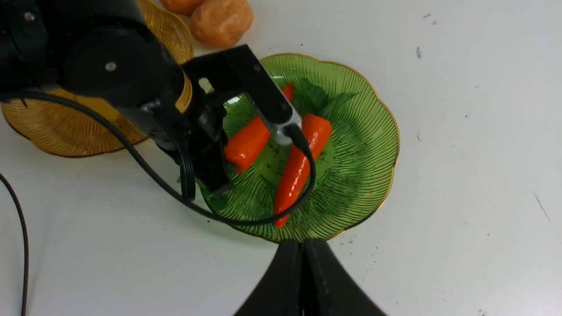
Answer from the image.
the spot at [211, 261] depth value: 45.9 cm
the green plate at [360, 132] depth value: 50.5 cm
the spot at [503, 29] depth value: 58.3 cm
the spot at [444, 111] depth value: 53.1 cm
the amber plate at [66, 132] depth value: 51.8 cm
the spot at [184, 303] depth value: 44.2 cm
